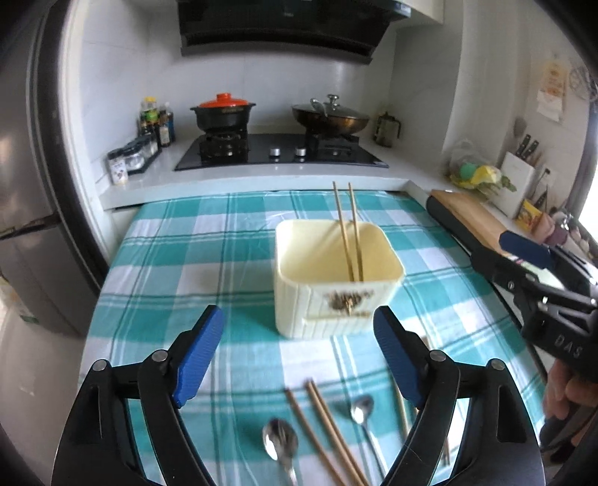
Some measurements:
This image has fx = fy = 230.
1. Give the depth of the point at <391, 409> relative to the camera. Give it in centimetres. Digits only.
24.1
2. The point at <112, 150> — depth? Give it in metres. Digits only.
0.532
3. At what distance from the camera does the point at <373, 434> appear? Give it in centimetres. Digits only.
21.3
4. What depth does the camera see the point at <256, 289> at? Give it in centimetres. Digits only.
39.4
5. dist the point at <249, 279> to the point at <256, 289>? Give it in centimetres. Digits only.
2.6
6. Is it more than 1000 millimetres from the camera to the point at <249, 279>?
nope
